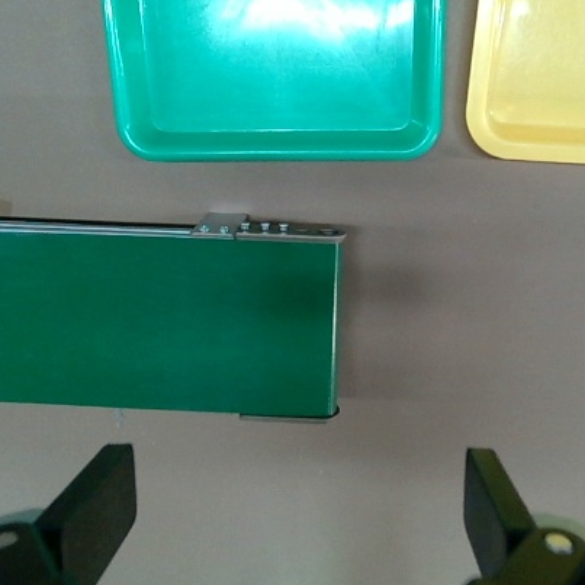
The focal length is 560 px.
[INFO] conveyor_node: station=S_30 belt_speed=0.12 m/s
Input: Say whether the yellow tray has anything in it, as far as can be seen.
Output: The visible part of the yellow tray is empty.
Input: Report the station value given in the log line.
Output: The station value is S_30.
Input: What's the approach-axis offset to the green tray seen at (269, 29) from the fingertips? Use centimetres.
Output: 29.6 cm
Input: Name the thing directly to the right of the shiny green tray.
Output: A yellow tray
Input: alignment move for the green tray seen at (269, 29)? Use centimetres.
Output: 4.3 cm to the left and 20.4 cm up
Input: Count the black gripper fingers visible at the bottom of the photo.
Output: Two gripper fingers
